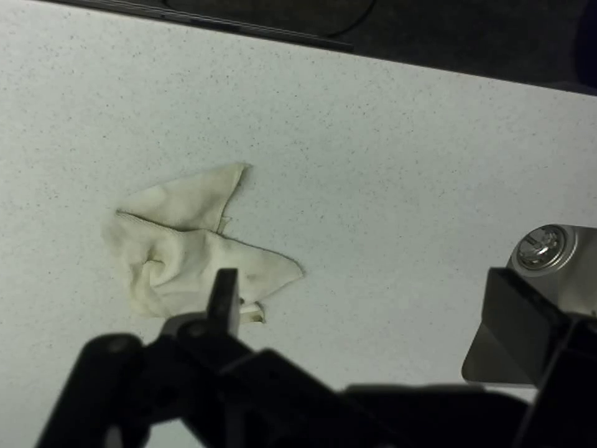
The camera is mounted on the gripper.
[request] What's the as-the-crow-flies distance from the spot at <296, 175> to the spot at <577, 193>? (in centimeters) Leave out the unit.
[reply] 33.9
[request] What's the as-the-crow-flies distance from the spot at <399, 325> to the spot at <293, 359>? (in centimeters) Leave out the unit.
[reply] 14.8
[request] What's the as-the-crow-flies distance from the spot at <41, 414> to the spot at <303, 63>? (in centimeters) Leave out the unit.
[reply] 54.5
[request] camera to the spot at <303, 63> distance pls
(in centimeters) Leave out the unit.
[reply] 43.7
